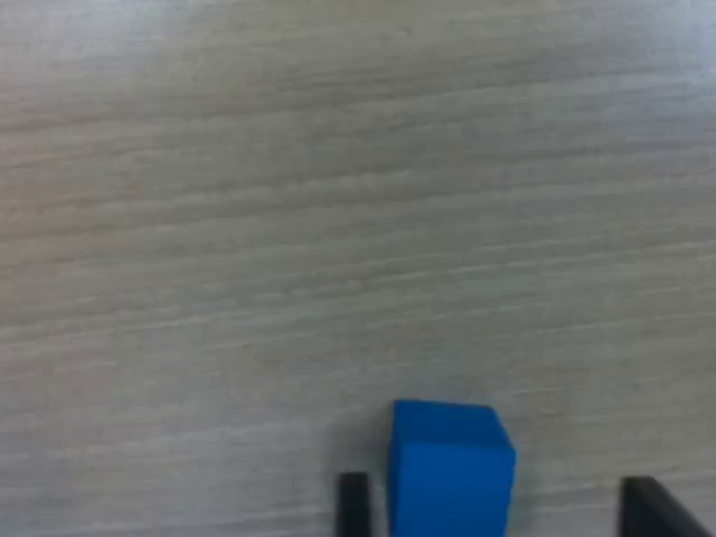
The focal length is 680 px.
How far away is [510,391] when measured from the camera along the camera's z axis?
176 mm

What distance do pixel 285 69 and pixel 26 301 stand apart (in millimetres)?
83

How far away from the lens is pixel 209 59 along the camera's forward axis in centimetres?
15.7

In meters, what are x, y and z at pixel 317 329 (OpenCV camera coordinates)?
(-0.010, 0.015, 0.171)

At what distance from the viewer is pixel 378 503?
0.594 ft

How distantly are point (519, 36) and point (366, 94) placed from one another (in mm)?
38

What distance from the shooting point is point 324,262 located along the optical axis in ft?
0.55

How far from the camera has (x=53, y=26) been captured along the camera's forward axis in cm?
15.4

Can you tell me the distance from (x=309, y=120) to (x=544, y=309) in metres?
0.07

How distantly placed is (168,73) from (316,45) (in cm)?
3.4

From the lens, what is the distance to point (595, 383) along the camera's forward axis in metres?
0.18

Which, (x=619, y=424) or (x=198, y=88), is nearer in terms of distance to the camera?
(x=198, y=88)

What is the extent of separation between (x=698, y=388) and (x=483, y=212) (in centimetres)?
7.3

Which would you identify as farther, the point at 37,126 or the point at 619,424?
the point at 619,424

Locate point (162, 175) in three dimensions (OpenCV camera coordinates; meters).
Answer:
(-0.046, -0.023, 0.162)

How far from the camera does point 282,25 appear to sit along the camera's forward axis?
0.16m

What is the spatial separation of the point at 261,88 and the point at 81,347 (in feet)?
0.25

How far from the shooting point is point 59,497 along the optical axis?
17.7cm

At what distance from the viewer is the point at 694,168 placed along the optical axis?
16.7 centimetres

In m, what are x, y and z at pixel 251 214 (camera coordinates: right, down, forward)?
(-0.025, -0.014, 0.164)
